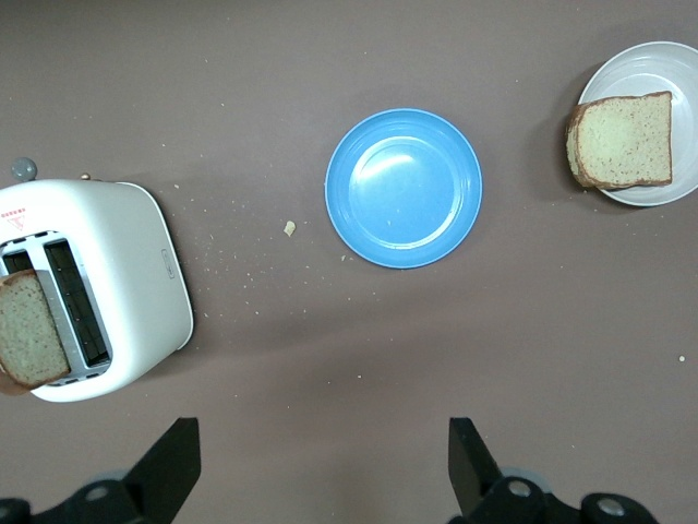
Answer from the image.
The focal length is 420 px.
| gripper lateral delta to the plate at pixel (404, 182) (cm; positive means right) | 8 |
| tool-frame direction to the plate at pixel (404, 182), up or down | up |
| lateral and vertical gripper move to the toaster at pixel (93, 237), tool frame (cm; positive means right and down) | -24, -7 |
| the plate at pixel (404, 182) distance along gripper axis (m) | 0.39 |
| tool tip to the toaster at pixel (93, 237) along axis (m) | 0.25 |
